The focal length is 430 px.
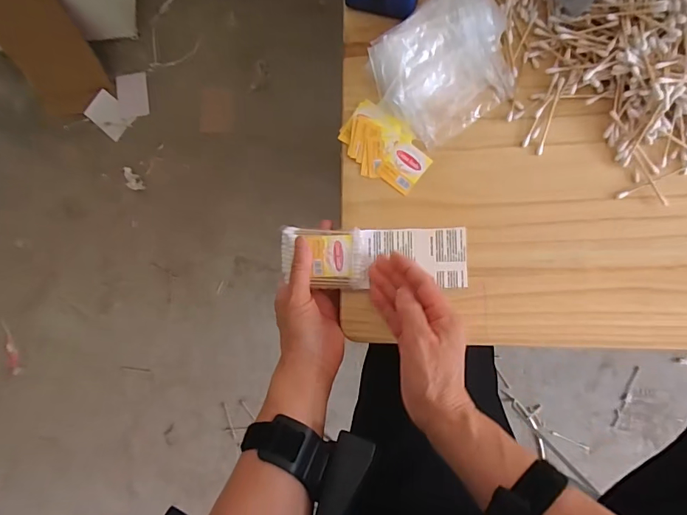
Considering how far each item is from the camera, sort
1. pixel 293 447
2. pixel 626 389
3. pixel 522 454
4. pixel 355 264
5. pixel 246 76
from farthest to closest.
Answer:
pixel 246 76 → pixel 626 389 → pixel 355 264 → pixel 293 447 → pixel 522 454

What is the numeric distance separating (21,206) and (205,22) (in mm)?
596

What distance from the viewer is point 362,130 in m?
0.428

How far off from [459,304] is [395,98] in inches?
8.09

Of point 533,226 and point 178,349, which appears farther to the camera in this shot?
point 178,349

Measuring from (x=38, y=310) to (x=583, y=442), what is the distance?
1197mm

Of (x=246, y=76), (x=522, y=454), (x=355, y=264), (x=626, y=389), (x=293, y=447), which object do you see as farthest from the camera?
(x=246, y=76)

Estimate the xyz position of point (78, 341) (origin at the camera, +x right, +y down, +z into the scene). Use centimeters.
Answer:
(-61.2, 19.3, 95.7)

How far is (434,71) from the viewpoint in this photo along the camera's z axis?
1.336 feet

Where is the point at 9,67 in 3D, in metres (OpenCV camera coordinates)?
(-0.751, -0.427, 0.926)

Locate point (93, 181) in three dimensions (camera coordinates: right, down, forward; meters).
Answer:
(-0.567, -0.171, 0.940)

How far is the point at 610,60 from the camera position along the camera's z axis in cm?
38.3

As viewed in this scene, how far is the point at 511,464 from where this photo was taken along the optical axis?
0.291 m

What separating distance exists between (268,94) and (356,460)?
816 mm

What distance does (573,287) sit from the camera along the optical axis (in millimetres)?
406

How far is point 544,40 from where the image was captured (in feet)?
1.362

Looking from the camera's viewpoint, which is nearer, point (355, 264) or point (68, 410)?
point (355, 264)

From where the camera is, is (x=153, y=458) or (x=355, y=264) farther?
(x=153, y=458)

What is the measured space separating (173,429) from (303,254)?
73.7cm

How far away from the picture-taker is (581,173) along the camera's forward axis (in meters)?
0.410

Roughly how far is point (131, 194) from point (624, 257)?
3.014 ft

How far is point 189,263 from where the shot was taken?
95.1cm

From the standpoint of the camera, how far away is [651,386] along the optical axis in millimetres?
842
